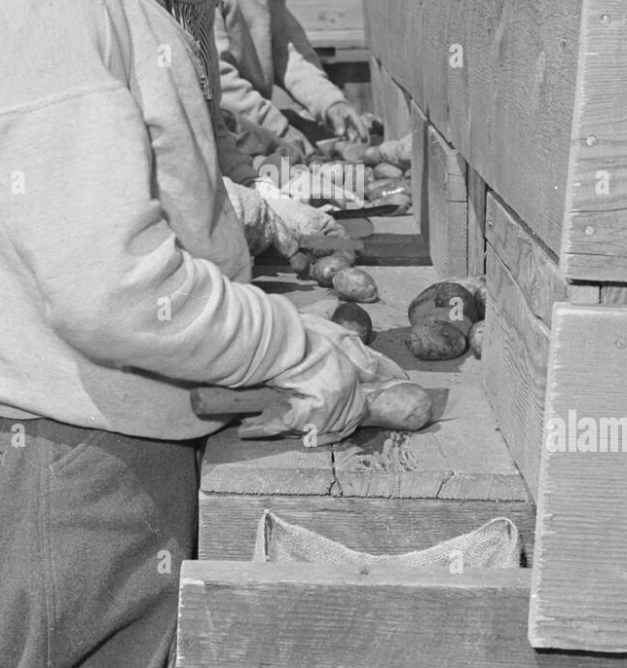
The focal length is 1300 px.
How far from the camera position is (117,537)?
84.1 inches

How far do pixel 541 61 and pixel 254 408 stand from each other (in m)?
0.70

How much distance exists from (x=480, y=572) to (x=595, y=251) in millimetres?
507

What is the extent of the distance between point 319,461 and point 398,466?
13 centimetres

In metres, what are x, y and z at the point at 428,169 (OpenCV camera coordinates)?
(0.34, -0.49, 3.82)

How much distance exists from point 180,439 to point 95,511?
0.57ft

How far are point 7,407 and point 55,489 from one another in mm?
152

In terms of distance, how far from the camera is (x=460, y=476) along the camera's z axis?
2017 millimetres

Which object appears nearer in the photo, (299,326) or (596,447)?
(596,447)

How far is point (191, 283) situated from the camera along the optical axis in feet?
6.09

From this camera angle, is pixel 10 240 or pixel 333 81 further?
pixel 333 81

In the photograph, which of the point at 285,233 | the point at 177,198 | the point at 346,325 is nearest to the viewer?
the point at 177,198

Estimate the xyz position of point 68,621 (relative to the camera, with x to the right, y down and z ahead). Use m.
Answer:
(-0.39, 0.46, 2.13)

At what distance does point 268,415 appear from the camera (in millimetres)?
2089

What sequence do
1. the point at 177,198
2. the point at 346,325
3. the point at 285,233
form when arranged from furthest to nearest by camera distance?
the point at 285,233 → the point at 346,325 → the point at 177,198

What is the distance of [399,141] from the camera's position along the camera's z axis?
5317 millimetres

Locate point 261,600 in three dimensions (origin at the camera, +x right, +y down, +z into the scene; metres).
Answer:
(-0.07, 0.37, 1.86)

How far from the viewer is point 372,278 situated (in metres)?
3.30

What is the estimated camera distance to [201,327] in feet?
6.15

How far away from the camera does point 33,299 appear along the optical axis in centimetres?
196

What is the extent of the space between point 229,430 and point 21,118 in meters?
0.71

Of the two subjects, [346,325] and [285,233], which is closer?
[346,325]

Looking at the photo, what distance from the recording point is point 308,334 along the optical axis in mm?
2097
